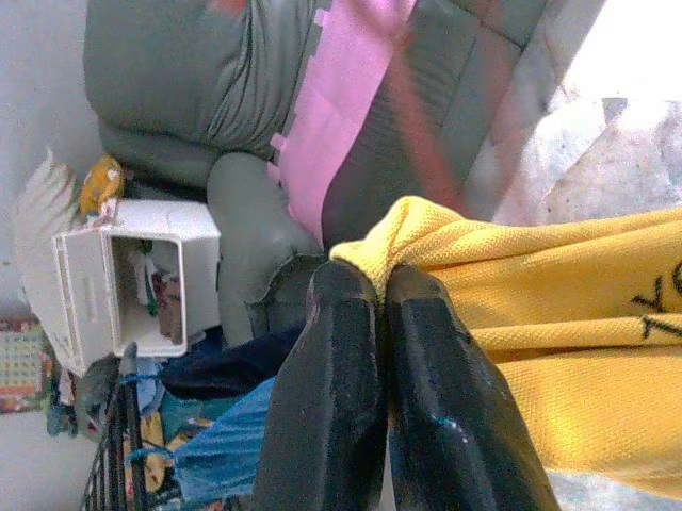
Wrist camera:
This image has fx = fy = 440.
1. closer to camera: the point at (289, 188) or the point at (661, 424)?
The point at (661, 424)
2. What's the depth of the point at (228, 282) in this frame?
114.1 centimeters
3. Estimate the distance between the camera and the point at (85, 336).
111.4 centimeters
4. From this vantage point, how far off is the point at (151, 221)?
118.6 centimeters
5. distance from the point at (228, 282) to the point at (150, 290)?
30.1 centimeters
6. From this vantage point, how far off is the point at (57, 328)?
125.8 centimeters
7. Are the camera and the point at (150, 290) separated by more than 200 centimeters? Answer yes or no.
No
